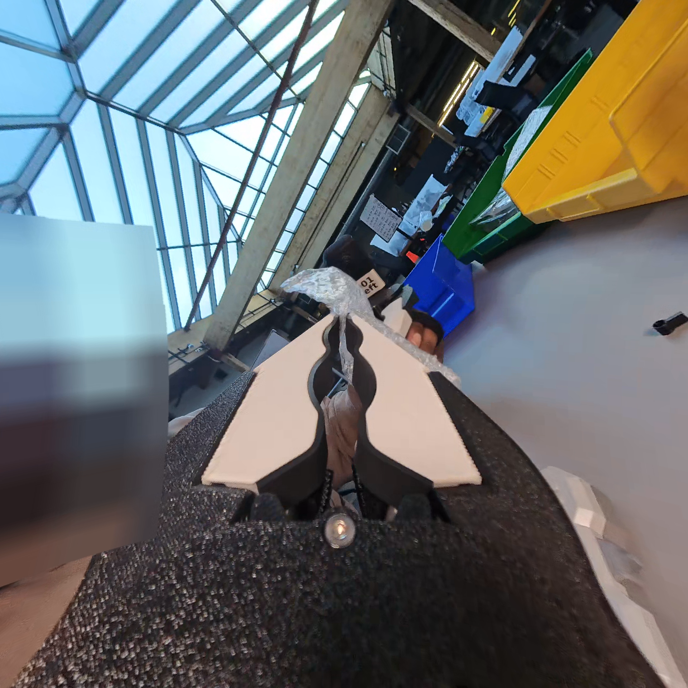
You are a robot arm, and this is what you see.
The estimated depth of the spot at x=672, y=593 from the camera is 12 centimeters.
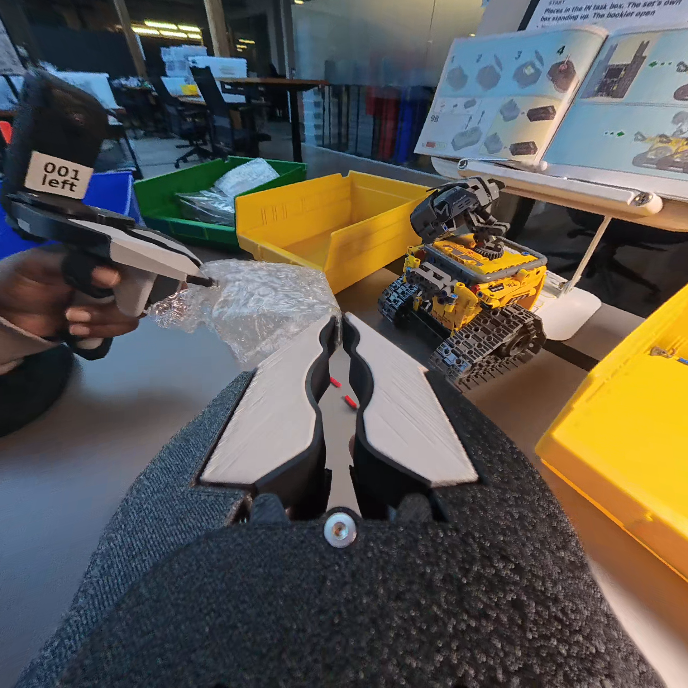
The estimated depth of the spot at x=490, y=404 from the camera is 29 centimeters.
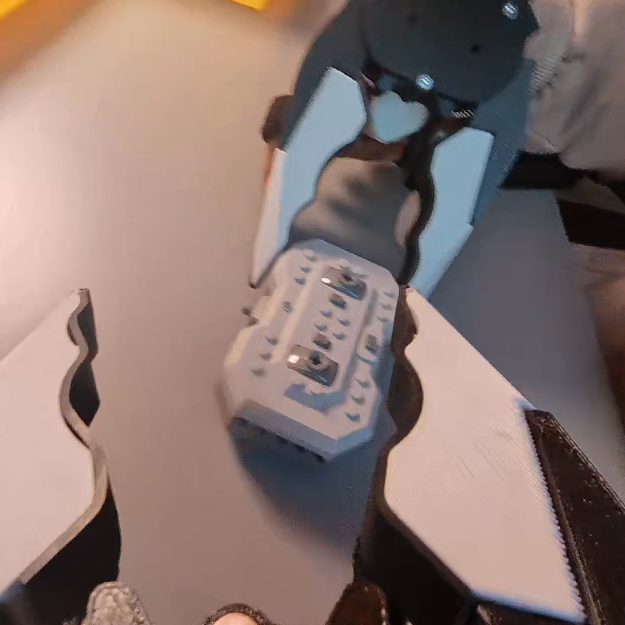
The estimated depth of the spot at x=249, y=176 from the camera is 30 centimeters.
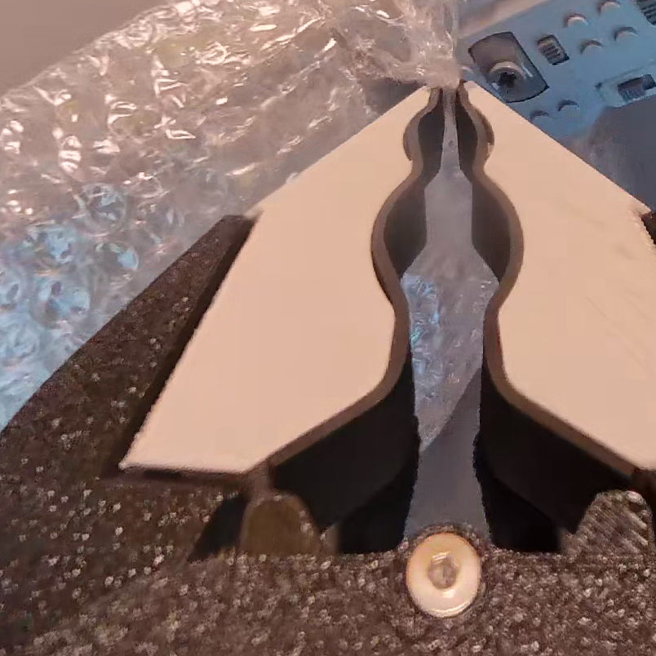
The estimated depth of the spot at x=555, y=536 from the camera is 22 centimeters.
